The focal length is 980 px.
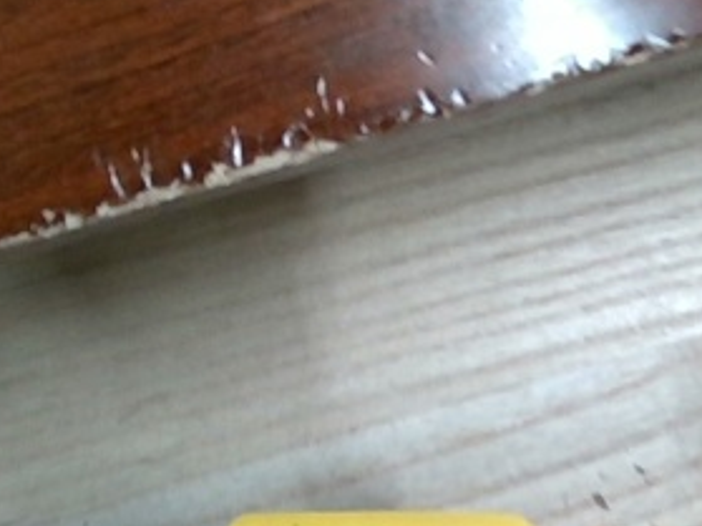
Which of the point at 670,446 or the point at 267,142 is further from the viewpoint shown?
the point at 670,446

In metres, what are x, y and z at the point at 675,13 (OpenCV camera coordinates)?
(0.053, -0.041, 0.158)

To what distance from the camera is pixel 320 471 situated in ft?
0.790

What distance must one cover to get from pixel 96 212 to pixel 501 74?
6.8 cm

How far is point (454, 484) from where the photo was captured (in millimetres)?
239

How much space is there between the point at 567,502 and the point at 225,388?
90mm

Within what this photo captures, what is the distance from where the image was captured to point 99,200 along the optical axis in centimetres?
16.0

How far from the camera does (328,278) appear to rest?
24.4 cm

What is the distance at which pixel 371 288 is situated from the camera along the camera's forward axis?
243mm

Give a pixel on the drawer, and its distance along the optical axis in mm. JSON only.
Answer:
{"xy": [265, 378], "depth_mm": 243}

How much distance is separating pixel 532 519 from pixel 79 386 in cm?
11.7

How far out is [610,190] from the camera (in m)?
0.242

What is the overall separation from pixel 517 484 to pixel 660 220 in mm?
76

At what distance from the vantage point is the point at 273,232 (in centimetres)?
24.5

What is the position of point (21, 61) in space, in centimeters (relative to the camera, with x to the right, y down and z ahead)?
(-5.2, -3.2, 16.3)

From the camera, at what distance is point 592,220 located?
0.241 meters

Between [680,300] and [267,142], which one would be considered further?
[680,300]
